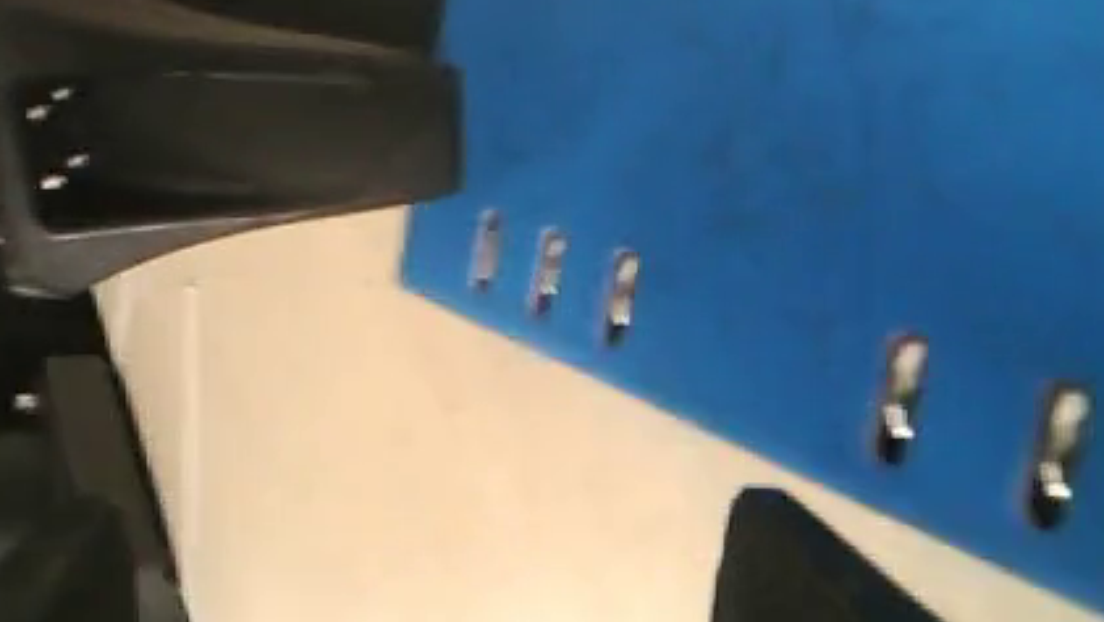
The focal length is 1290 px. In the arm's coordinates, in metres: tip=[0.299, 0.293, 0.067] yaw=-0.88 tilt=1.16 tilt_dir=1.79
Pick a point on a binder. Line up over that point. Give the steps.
Binder: at (845, 9)
Going straight down, the gripper lands at: (1005, 539)
Gap right in the picture: about -0.002 m
Gap up in the picture: about 0.062 m
Picture right, in the arm's axes = (cos(yaw), sin(yaw)) = (cos(-0.88), sin(-0.88)) = (0.637, -0.771)
Picture up, in the arm's axes = (-sin(yaw), cos(yaw)) = (0.771, 0.637)
Move = gap right * picture right + gap up * picture up = -0.002 * (0.637, -0.771) + 0.062 * (0.771, 0.637) = (0.047, 0.041) m
Target = tip + move = (0.299, 0.293) + (0.047, 0.041) = (0.346, 0.334) m
Distance to move = sqrt(0.047^2 + 0.041^2) = 0.062 m
Lined up before the move (within 0.02 m)? 0.062 >= 0.02, so no
